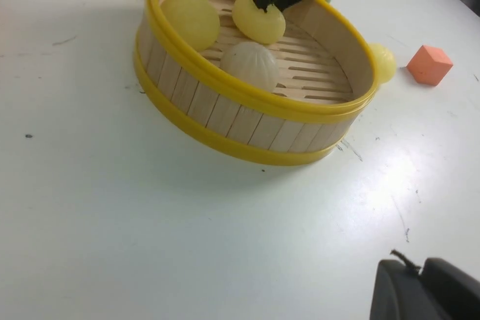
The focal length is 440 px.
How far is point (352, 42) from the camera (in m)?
0.461
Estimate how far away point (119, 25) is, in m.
0.430
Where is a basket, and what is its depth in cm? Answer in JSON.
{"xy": [281, 127], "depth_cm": 35.0}
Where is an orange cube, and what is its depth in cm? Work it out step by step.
Position in the image: (429, 66)
Edges: (415, 54), (443, 77)
Apparent size = sqrt((443 - 415)**2 + (77 - 54)**2) = 36 px
Actual size ~ 4.6 cm
Depth = focal length * actual size / apparent size = 440 * 4.6 / 36 = 56.2 cm
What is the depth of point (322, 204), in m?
0.375
